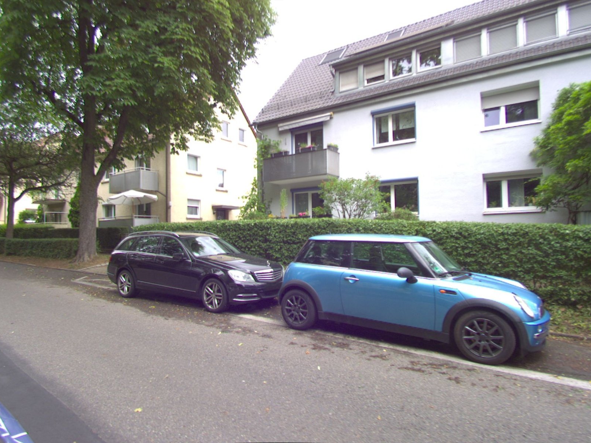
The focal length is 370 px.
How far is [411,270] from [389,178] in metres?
10.9

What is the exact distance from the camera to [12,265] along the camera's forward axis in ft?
54.6

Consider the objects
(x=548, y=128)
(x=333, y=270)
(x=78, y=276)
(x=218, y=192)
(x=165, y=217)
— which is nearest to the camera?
(x=333, y=270)

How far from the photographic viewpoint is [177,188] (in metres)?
23.1

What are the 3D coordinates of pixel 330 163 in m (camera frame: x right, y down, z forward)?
(1.54, -2.51, 16.37)

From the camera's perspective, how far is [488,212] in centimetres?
1339

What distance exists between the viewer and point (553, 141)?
11.8 m

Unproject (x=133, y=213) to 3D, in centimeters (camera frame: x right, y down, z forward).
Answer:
(-986, -44, 2210)

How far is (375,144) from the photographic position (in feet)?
51.4

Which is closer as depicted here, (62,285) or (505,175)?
(62,285)

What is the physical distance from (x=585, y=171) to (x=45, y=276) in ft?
55.2

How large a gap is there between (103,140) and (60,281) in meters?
5.73

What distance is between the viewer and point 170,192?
22.7m

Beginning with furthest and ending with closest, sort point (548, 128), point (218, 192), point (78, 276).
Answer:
point (218, 192) > point (78, 276) > point (548, 128)

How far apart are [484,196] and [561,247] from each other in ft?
25.3

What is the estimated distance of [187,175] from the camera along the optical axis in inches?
937

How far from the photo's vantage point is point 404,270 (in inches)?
179

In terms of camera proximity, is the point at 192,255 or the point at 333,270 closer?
the point at 333,270

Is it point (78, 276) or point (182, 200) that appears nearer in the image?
point (78, 276)

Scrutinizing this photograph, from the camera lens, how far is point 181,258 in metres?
6.97

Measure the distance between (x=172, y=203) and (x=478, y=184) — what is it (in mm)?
16994

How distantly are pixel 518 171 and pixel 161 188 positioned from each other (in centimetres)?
1920

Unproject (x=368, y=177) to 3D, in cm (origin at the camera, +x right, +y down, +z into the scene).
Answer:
(282, -167, 1440)
